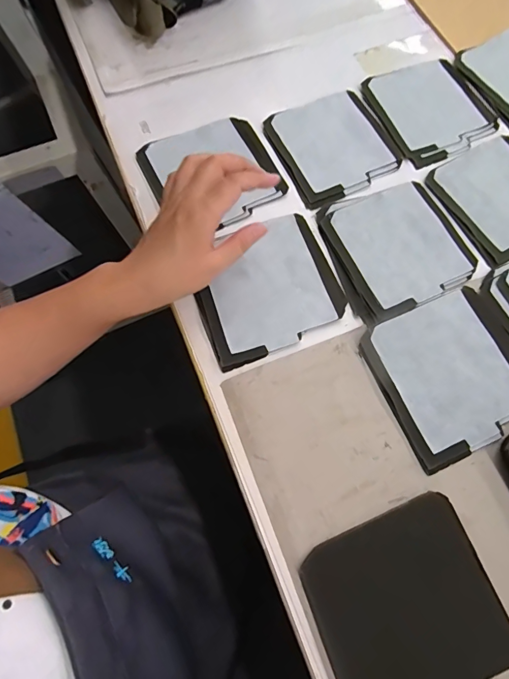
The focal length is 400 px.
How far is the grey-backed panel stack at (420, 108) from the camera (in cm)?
49.4
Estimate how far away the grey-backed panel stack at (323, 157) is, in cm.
46.2
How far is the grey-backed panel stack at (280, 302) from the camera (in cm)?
39.4
